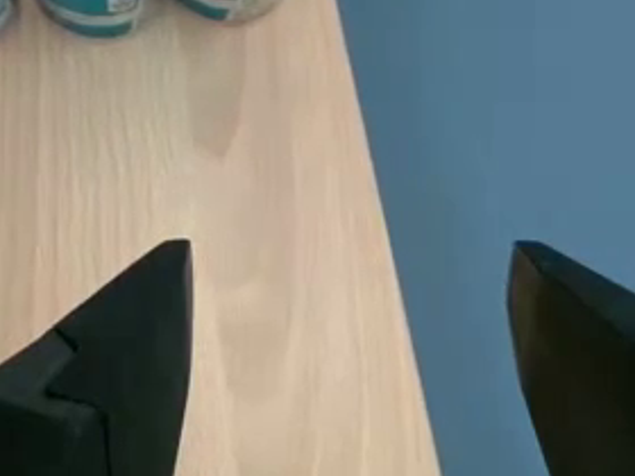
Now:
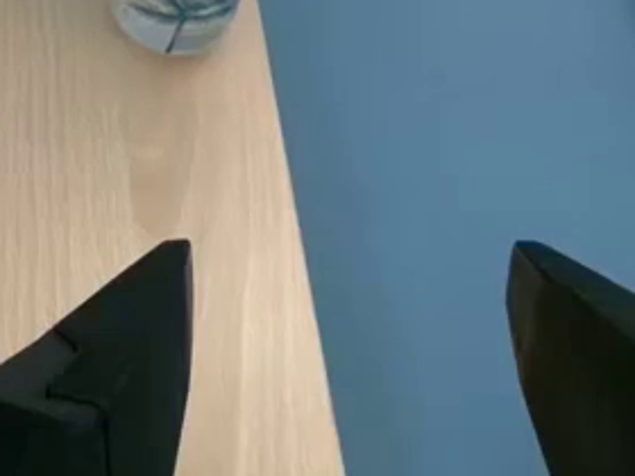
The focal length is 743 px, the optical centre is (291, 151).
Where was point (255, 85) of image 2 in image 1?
[360, 204]
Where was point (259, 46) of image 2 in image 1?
[363, 156]
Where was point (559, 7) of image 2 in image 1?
out of view
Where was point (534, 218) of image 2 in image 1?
out of view
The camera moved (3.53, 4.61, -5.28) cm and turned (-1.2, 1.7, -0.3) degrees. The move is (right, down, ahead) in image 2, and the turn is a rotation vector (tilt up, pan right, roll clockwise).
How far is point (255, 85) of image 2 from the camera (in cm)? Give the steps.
Same point in image 1: (360, 204)
Lens distortion: small
With the camera's turn undone = (360, 204) rotated by (1.2, -1.7, 0.3) degrees = (338, 189)
Disparity in y = 189 − 85 = 104 px
Pixels from centre = 189 − 151 = 38 px
Depth = (focal length × move down − pixels from centre × move ahead) / disparity = (743 × 4.61 − 38 × (-5.28)) / 104 = (3425.23 − (-200.64)) / 104 = 3625.87 / 104 = 34.9 cm
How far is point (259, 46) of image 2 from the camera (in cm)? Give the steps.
Same point in image 1: (363, 156)
Lens distortion: small
With the camera's turn undone = (363, 156) rotated by (1.2, -1.7, 0.3) degrees = (341, 141)
Disparity in y = 141 − 46 = 95 px
Pixels from centre = 141 − 151 = -10 px
Depth = (focal length × move down − pixels from centre × move ahead) / disparity = (743 × 4.61 − (-10) × (-5.28)) / 95 = (3425.23 − 52.8) / 95 = 3372.43 / 95 = 35.5 cm
